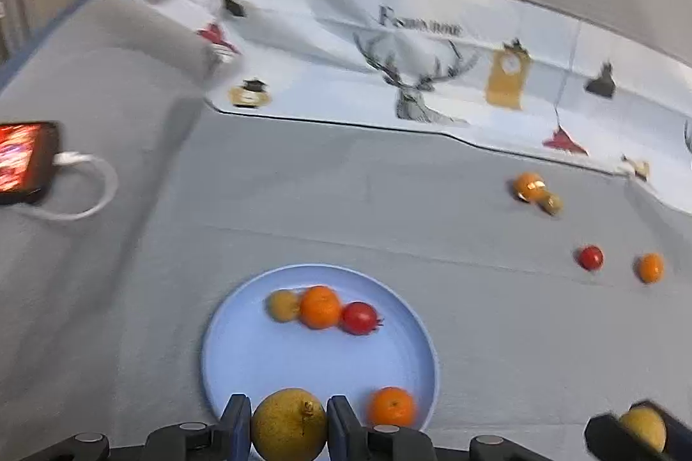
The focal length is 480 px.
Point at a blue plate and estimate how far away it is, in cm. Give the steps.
Location: (241, 370)
Edge pixels: (204, 337), (434, 349)
Size in the image = √((434 − 204)² + (349 − 337)²) = 230 px
Actual size ≈ 19.8 cm
Distance = focal length × actual size ÷ size in the image = 480 × 19.8 ÷ 230 = 41.3 cm
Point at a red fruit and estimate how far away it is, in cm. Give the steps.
Location: (360, 317)
Edge pixels: (341, 315), (381, 323)
Size in the image = √((381 − 341)² + (323 − 315)²) = 41 px
Actual size ≈ 3.6 cm
Distance = focal length × actual size ÷ size in the image = 480 × 3.6 ÷ 41 = 42.1 cm
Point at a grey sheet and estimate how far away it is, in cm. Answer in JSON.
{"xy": [433, 197], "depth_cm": 54.3}
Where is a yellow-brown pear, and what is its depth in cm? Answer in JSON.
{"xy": [289, 428], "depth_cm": 12.6}
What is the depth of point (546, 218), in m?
0.54
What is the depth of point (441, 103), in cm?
64.7
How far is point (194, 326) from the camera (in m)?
0.41
